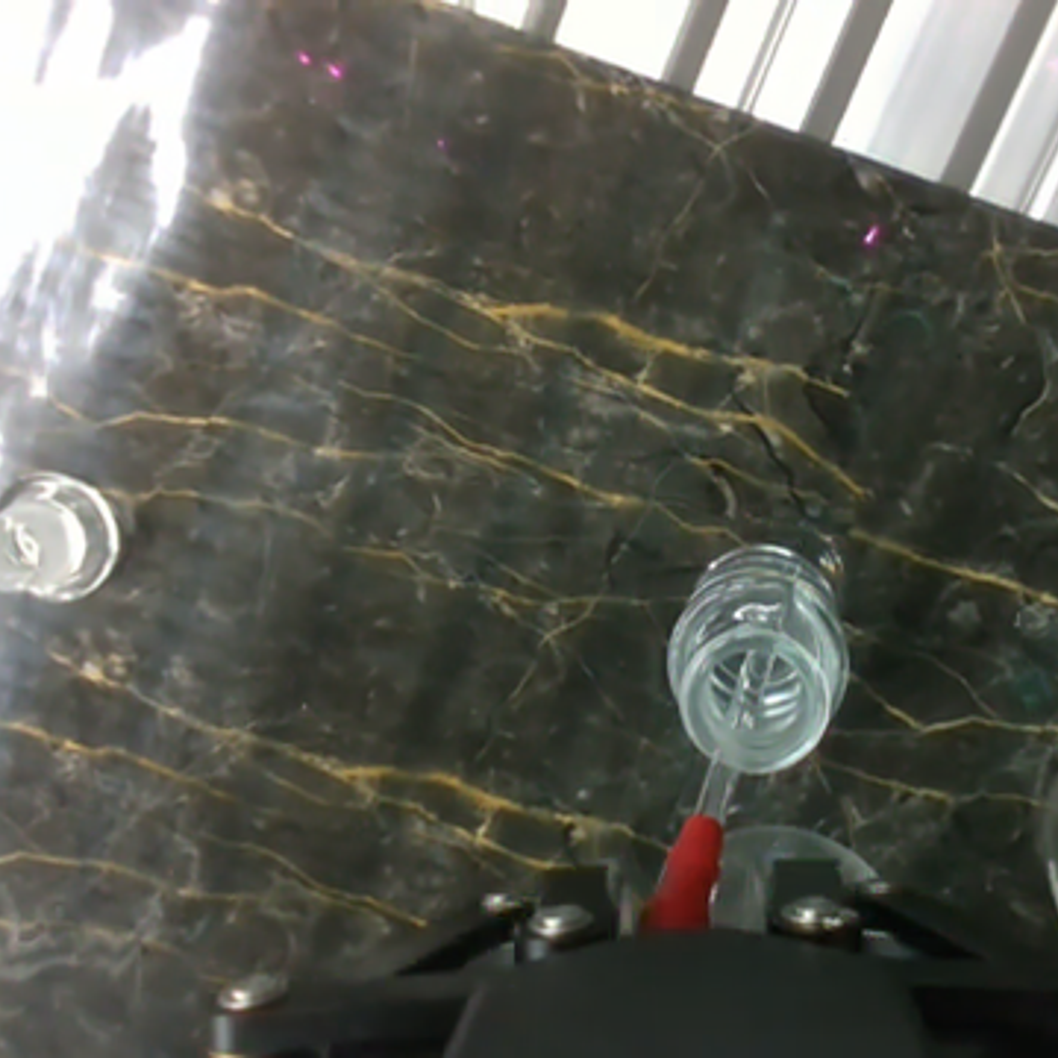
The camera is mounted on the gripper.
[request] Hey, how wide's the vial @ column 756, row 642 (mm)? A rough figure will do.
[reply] 44
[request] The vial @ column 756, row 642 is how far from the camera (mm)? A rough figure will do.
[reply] 305
